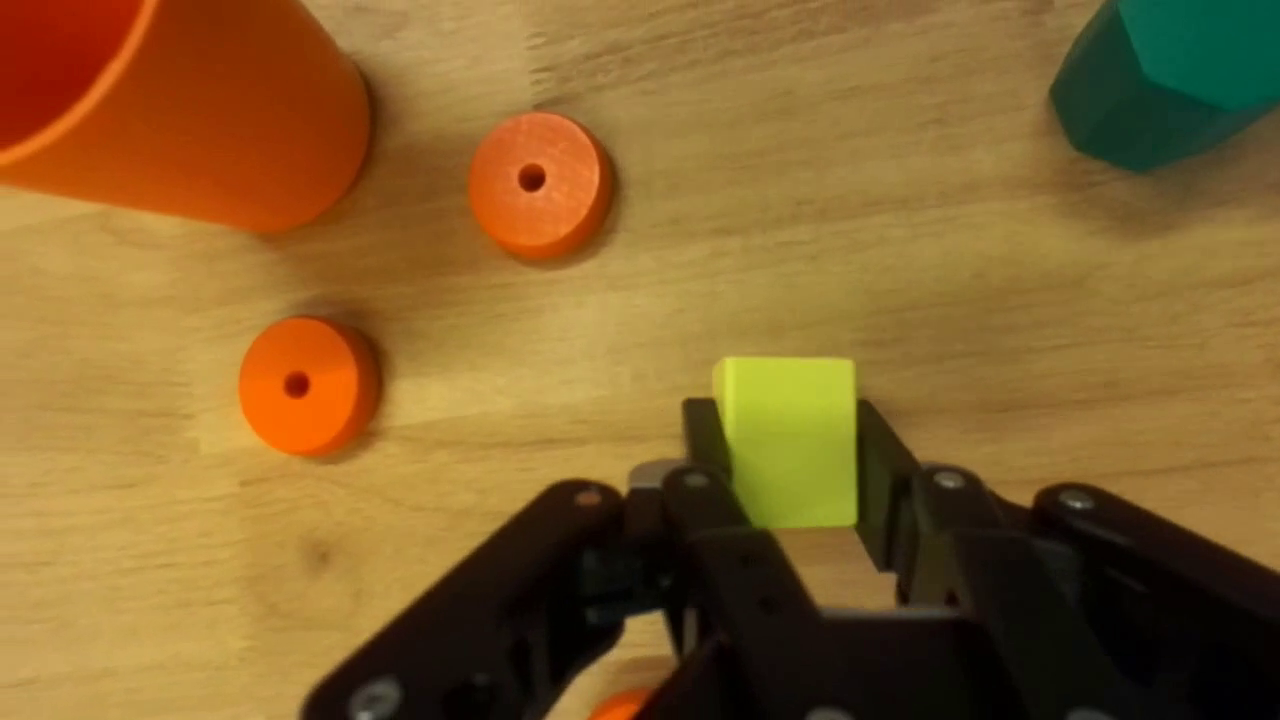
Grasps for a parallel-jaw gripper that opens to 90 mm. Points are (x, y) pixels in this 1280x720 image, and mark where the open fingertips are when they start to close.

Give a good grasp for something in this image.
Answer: [[546, 349], [548, 37]]

